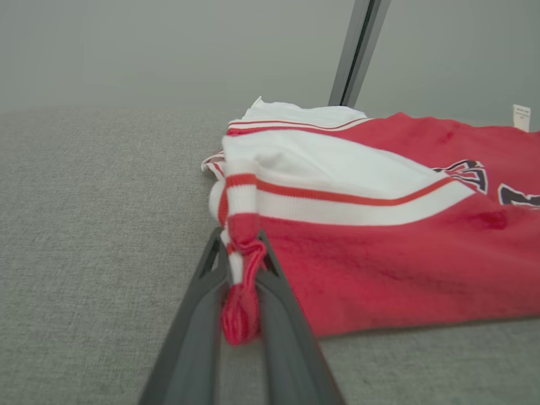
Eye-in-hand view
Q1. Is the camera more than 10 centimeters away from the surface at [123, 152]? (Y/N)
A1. Y

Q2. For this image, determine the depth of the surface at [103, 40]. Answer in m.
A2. about 0.523 meters

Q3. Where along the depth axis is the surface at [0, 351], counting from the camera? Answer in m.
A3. about 0.106 meters

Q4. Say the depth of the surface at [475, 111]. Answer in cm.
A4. about 69.8 centimeters

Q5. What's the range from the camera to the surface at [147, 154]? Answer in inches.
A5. about 8.9 inches

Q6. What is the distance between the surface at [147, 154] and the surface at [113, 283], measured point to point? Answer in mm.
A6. about 124 millimeters

